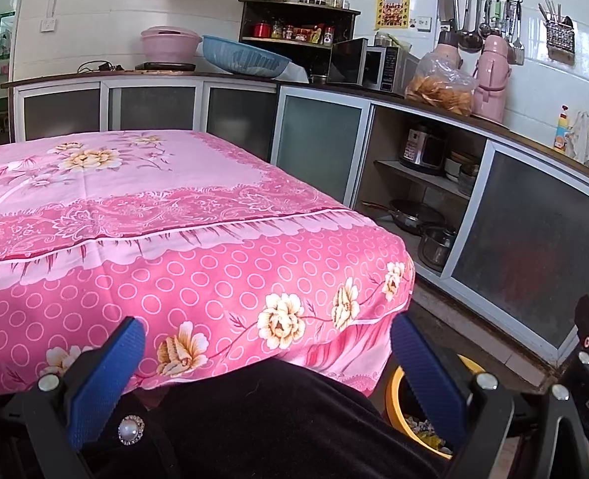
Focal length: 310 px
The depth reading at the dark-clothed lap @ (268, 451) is 16 cm.
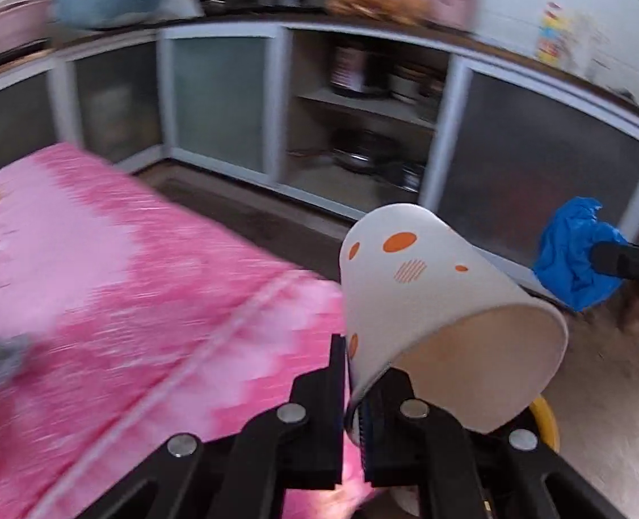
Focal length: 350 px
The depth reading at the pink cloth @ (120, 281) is 27 cm.
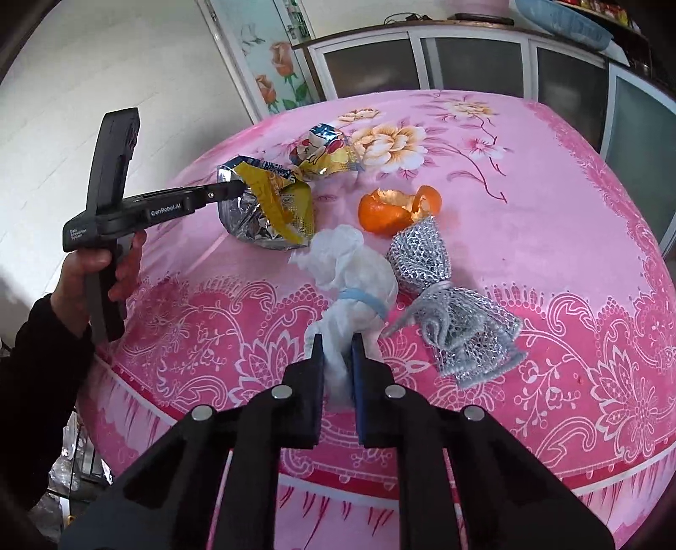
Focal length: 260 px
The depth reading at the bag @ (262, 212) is 20 cm.
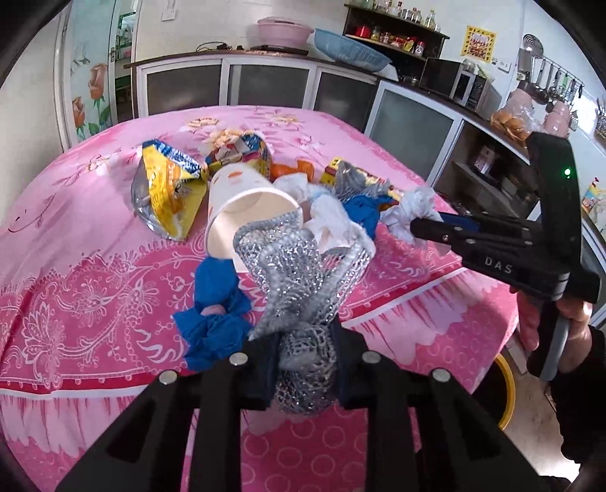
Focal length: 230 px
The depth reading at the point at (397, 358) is 15 cm.
